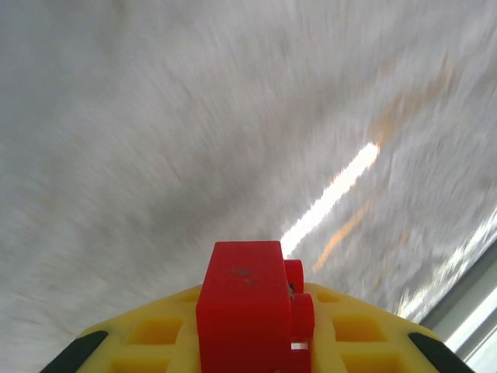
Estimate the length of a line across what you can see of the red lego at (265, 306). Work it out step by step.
Physical span ≈ 2.5 cm
Endpoints: (196, 306), (313, 306)
Span in pixels = 313 − 196 = 117 px
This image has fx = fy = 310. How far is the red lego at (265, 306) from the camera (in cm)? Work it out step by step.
Depth = focal length × physical span / span in pixels = 310 × 2.5 / 117 = 6.6 cm
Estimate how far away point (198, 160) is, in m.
0.128
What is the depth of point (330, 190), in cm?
13.8
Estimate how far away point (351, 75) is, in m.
0.132
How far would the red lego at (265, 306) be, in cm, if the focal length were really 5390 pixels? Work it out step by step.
Depth = focal length × physical span / span in pixels = 5390 × 2.5 / 117 = 115.2 cm
